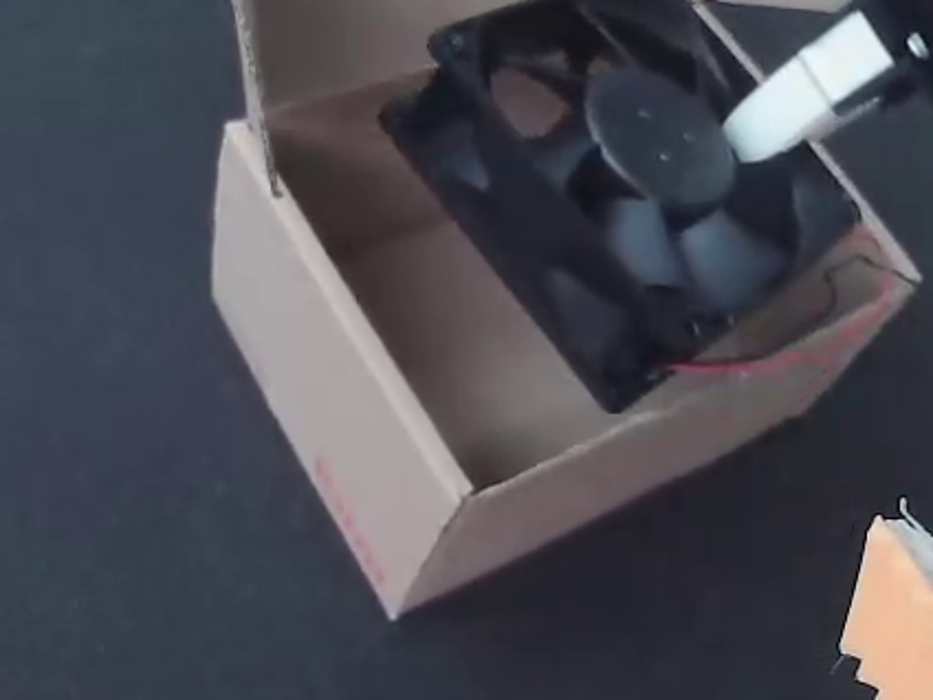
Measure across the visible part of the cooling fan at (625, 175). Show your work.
Physical span ≈ 9.7 cm
Edge pixels: (496, 11), (740, 320)
Span in the image = sqrt((740 - 496)^2 + (320 - 11)^2) = 394 px
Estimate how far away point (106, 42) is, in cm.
45.8
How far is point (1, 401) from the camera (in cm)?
36.8
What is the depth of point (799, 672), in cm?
37.4
